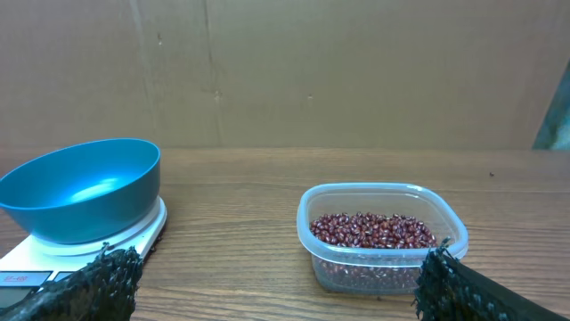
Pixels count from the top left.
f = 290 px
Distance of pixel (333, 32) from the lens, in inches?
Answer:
20.7
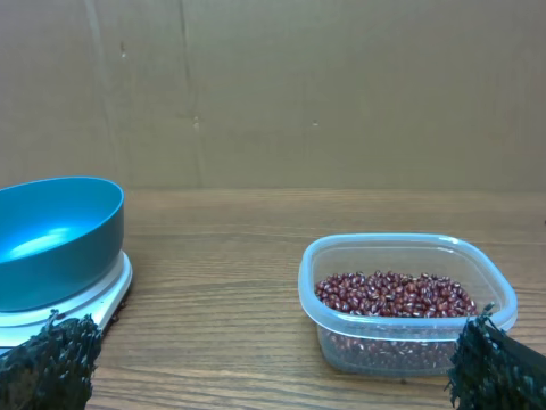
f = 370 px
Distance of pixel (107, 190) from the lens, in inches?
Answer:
15.7
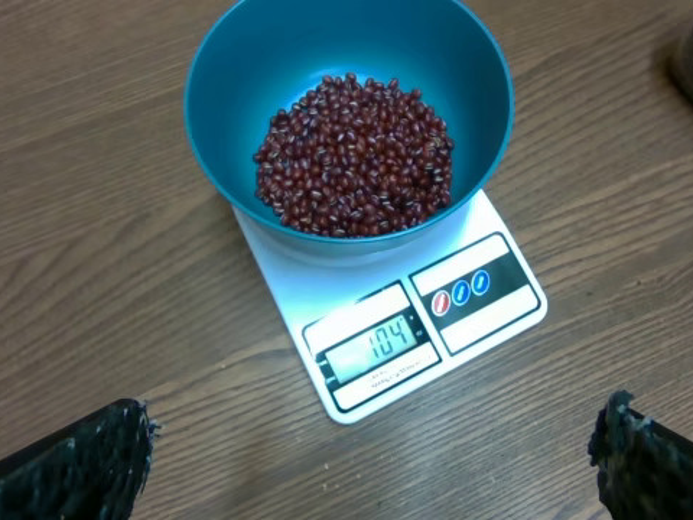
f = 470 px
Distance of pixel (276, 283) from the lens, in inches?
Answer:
11.5
